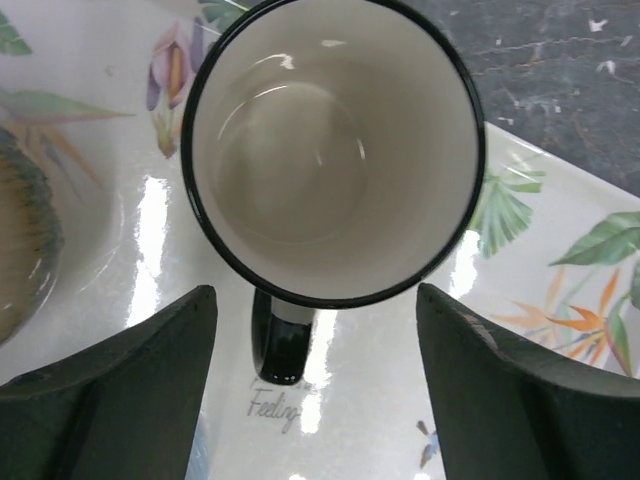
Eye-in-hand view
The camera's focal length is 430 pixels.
pixel (77, 319) camera range ... 20.3 cm
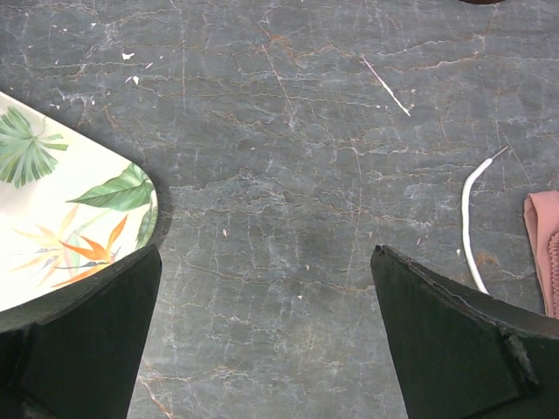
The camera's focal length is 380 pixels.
pixel (165, 203) camera range ... 31.2 cm
